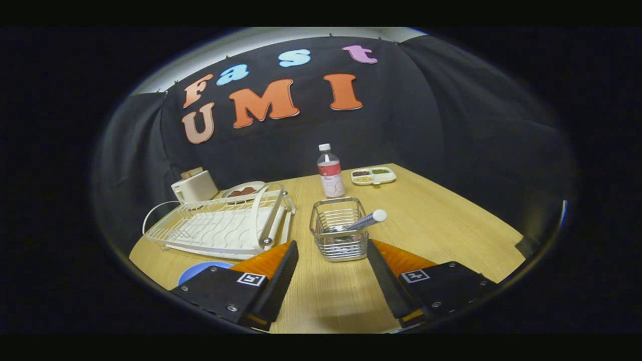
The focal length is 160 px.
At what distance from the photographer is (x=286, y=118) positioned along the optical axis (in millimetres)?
646

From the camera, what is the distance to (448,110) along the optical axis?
0.55m

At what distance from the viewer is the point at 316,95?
2.007 ft

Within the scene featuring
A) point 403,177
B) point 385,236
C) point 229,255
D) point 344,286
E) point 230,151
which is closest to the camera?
point 344,286

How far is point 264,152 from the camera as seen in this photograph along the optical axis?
0.70 meters

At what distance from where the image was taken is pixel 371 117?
0.66 m

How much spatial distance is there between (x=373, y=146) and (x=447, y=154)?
1.406 feet

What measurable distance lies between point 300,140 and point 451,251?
2.283ft

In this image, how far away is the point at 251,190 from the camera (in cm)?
59.4

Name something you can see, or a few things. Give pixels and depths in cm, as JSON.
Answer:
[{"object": "dish rack", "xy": [220, 225], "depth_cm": 37.1}, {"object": "basket", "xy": [338, 234], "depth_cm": 21.6}, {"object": "light wooden table", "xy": [451, 220], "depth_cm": 28.2}]

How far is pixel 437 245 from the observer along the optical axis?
23.4cm

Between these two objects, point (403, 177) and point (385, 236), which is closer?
point (385, 236)

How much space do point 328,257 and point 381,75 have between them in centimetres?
84.2

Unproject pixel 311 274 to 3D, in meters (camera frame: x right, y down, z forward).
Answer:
(-0.024, 0.163, 0.233)

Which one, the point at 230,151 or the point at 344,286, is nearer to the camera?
the point at 344,286

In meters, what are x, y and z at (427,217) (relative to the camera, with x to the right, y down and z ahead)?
(0.229, 0.079, 0.318)

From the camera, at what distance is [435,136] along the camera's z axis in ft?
2.20

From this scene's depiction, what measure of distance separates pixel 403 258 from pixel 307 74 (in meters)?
0.80
